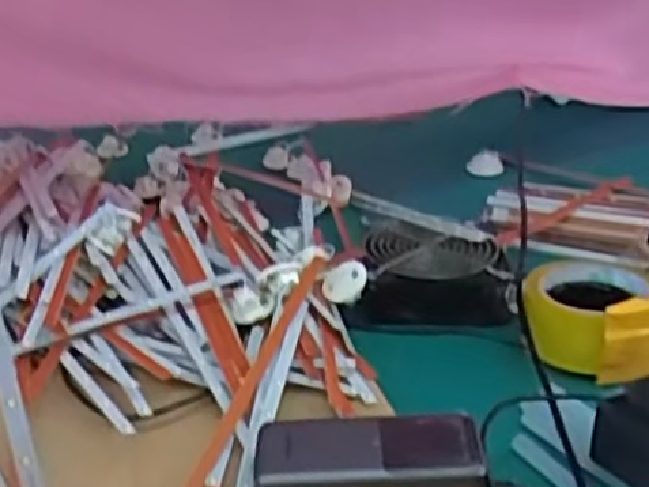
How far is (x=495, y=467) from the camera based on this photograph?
625 millimetres

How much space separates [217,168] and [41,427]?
374mm

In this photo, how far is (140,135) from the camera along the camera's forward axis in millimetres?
1042

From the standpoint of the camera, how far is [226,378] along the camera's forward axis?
646mm

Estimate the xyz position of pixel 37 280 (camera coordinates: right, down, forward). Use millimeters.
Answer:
(-237, 31, 723)

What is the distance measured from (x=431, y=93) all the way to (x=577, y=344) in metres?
0.534

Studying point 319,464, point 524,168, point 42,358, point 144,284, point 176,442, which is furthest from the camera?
point 524,168

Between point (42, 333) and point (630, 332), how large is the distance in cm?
42.9

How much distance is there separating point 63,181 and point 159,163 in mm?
113

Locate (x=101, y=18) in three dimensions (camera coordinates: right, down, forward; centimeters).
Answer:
(-24.4, -24.7, 96.0)

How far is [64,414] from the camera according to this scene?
2.030 feet

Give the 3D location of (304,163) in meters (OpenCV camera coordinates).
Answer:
(-0.024, -0.093, 1.048)

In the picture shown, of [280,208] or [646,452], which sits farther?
[280,208]

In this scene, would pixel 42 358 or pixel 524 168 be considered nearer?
pixel 42 358

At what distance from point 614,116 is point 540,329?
1.974ft

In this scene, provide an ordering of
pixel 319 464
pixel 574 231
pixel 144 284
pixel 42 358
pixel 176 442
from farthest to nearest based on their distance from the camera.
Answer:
pixel 574 231 > pixel 144 284 > pixel 42 358 > pixel 176 442 > pixel 319 464

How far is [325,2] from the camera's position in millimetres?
1037

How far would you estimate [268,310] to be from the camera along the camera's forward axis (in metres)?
0.716

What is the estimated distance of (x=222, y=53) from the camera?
1.044 metres

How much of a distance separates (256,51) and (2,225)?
40.1 cm

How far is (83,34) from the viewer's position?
3.193ft

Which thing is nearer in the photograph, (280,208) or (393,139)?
(280,208)

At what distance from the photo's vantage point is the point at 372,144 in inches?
44.03
